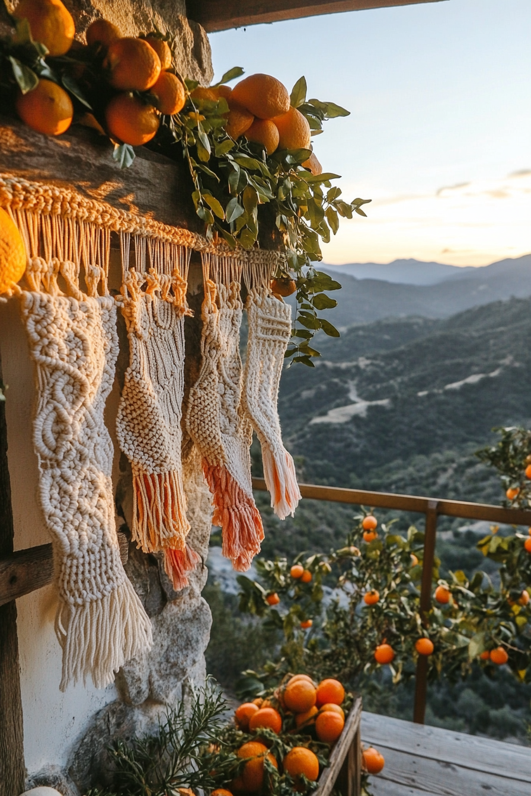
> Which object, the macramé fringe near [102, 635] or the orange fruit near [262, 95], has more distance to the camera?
orange fruit
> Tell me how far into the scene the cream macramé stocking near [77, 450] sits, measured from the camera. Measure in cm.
92.8
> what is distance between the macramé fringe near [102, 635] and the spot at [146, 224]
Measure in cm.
59.7
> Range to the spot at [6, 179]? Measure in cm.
82.8
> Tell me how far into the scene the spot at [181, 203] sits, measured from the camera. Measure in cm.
109.9
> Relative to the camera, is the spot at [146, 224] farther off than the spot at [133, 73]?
yes
